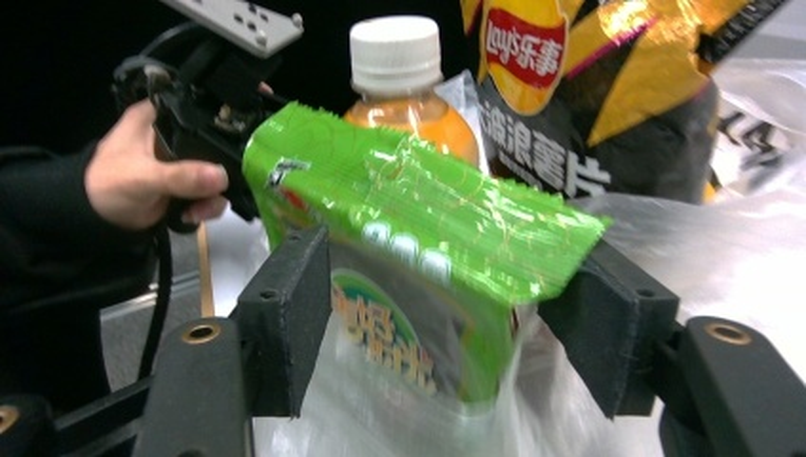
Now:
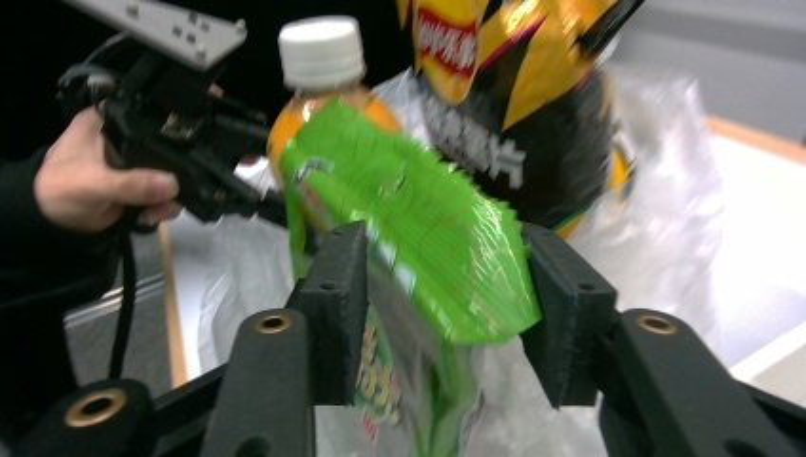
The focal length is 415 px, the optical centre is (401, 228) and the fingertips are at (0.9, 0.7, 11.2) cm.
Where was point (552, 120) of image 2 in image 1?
[652, 136]
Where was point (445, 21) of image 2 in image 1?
[525, 23]
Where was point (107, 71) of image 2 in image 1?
[162, 64]
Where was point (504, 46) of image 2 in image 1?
[603, 50]
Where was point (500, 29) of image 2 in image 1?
[598, 31]
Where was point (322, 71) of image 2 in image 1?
[393, 75]
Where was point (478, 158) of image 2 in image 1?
[550, 175]
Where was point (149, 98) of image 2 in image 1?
[202, 89]
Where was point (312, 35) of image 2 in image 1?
[385, 35]
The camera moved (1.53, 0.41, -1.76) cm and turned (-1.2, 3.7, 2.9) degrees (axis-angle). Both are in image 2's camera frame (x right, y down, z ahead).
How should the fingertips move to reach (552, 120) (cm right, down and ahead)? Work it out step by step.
Match in image 1: (652, 136)
Lens distortion: small
Corrected for the turn = (652, 136) rotated by (1.2, -3.7, -2.9) degrees = (613, 119)
Disparity in x = 613 - 552 = 61 px
Pixels from centre = 613 - 401 = 212 px
Depth = (focal length × move right - pixels from centre × move ahead) / disparity = (415 × 1.53 - 212 × (-1.76)) / 61 = (634.95 - (-373.12)) / 61 = 1008.07 / 61 = 16.5 cm
Right of the camera = (x - centre x) × depth / focal length = (552 - 401) × 16.5 / 415 = 6.0 cm
Down from the camera = (y - centre y) × depth / focal length = (120 - 228) × 16.5 / 415 = -4.3 cm
Offset = (right, down, depth) - fingertips = (6.0, -4.3, 16.5) - (0.9, 0.7, 11.2) = (5.1, -5.0, 5.3) cm
Between the fingers? no
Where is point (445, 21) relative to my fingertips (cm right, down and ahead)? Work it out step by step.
Match in image 1: (525, 23)
Lens distortion: small
Corrected for the turn = (525, 23) rotated by (1.2, -3.7, -2.9) degrees = (487, 10)
Disparity in x = 487 - 445 = 42 px
Pixels from centre = 487 - 401 = 86 px
Depth = (focal length × move right - pixels from centre × move ahead) / disparity = (415 × 1.53 - 86 × (-1.76)) / 42 = (634.95 - (-151.36)) / 42 = 786.31 / 42 = 18.7 cm
Right of the camera = (x - centre x) × depth / focal length = (445 - 401) × 18.7 / 415 = 2.0 cm
Down from the camera = (y - centre y) × depth / focal length = (21 - 228) × 18.7 / 415 = -9.3 cm
Offset = (right, down, depth) - fingertips = (2.0, -9.3, 18.7) - (0.9, 0.7, 11.2) = (1.1, -10.0, 7.5) cm
Between the fingers? no
